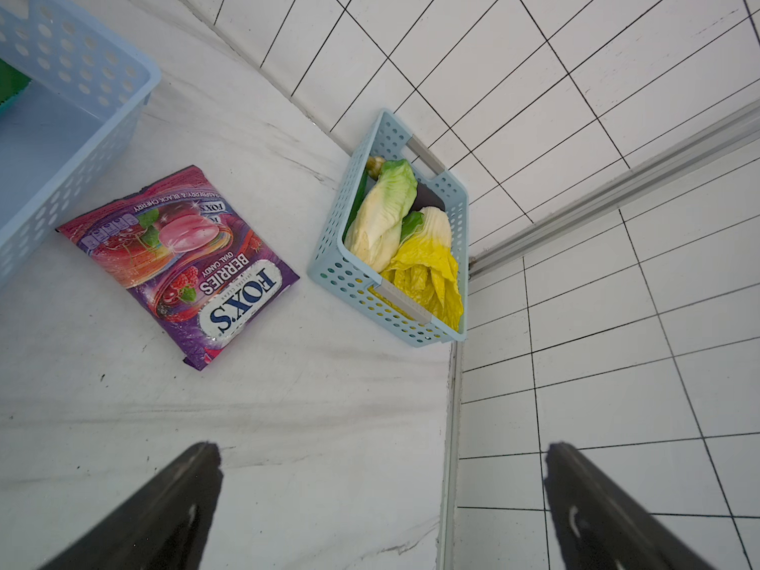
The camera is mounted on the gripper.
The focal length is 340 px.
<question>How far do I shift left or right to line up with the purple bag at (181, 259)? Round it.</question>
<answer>About 0.18m to the left, I think.</answer>
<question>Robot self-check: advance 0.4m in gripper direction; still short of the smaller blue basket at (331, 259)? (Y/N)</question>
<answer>N</answer>
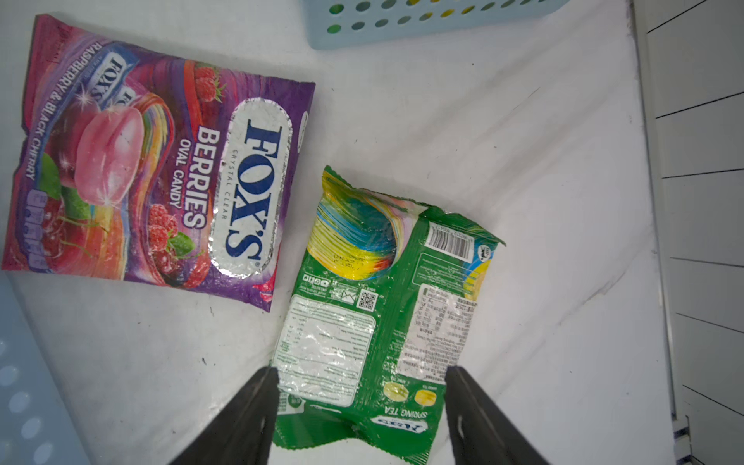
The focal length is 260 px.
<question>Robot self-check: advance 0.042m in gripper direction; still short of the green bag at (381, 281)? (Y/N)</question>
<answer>Y</answer>
